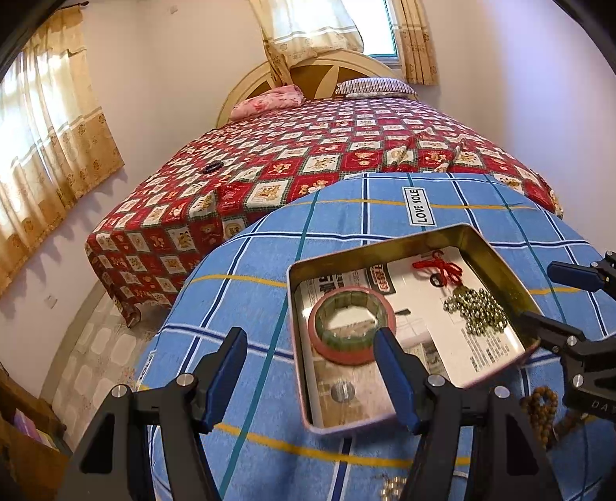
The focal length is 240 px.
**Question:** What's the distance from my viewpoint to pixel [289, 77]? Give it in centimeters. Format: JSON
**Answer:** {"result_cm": 181.3}

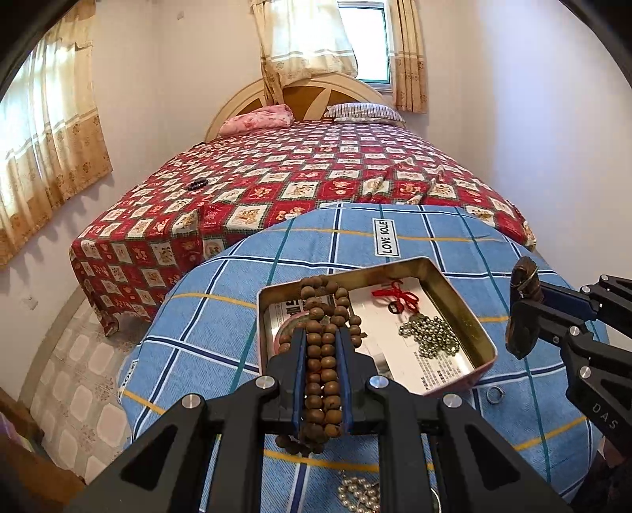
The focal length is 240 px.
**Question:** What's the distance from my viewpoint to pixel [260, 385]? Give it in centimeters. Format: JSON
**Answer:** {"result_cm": 7.6}

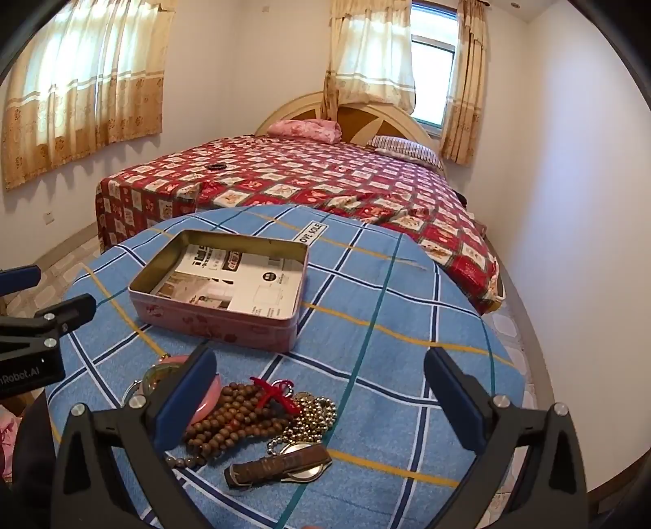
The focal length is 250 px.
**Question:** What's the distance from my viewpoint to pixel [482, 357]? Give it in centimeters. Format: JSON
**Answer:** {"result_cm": 23.6}

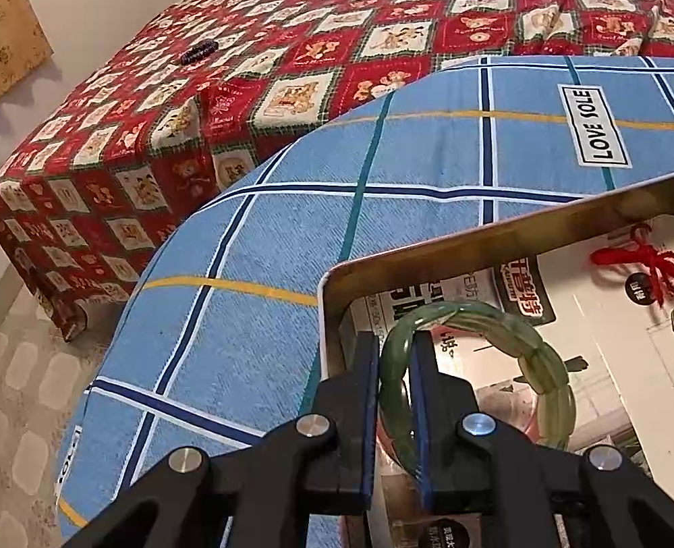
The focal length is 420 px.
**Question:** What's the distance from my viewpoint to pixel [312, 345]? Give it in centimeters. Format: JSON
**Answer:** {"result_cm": 20.2}

